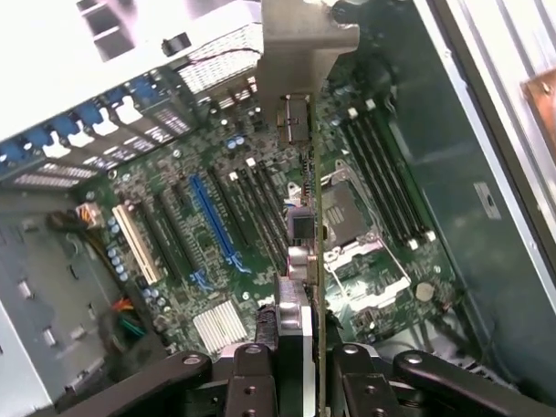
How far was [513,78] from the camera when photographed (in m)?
0.402

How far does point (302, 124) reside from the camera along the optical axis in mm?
124

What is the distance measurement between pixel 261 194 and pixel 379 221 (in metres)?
0.126

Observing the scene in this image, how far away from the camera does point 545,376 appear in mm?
293

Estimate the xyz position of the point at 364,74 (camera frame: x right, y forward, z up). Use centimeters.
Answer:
(9.0, 37.4, 13.9)

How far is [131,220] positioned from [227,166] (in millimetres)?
114

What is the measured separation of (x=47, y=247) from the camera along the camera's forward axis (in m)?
0.298

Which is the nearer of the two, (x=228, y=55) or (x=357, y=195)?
(x=228, y=55)

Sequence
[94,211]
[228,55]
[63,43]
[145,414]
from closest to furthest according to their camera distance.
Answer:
1. [145,414]
2. [228,55]
3. [94,211]
4. [63,43]

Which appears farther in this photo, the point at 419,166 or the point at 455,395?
the point at 419,166

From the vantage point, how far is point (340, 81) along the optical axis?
37.6 centimetres

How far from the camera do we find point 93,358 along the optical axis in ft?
0.940

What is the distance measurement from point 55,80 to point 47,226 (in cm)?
17.8

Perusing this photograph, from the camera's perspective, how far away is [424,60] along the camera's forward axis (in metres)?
0.252

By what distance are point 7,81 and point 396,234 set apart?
44.6cm

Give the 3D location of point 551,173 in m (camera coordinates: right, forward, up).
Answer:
(0.310, 0.401, 0.039)

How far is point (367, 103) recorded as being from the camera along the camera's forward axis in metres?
0.358

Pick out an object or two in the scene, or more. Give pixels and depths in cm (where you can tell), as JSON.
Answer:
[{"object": "gpu", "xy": [309, 219]}, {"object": "processor socket", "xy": [348, 227], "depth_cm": 37.5}, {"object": "green motherboard", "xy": [215, 255], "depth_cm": 37.3}]
